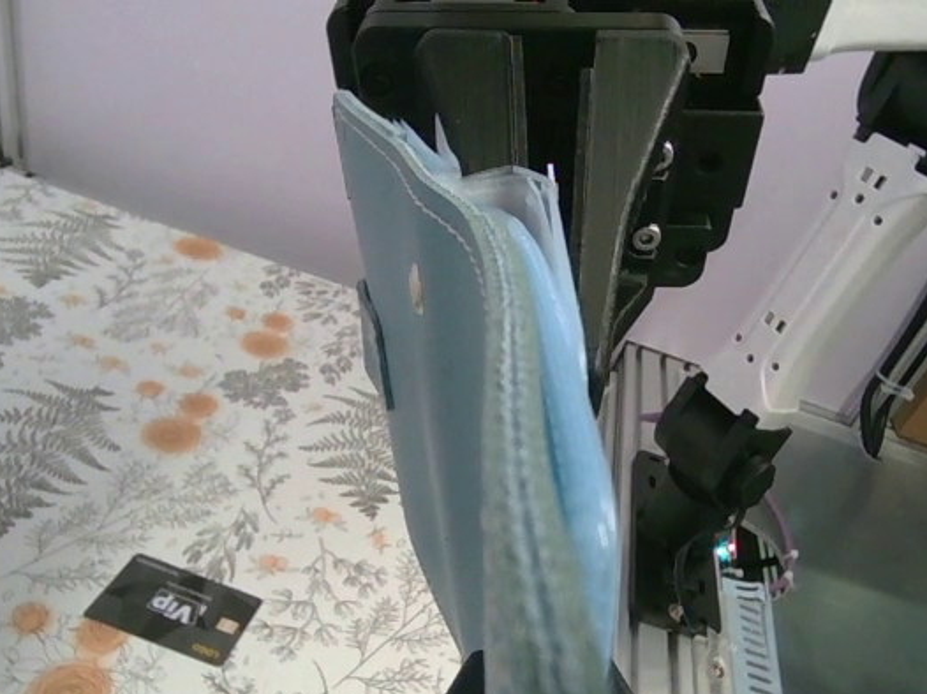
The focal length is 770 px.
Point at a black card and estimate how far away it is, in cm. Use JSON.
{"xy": [159, 603], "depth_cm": 45.6}
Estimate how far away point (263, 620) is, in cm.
46.7
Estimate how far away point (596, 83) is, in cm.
15.0
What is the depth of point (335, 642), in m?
0.47
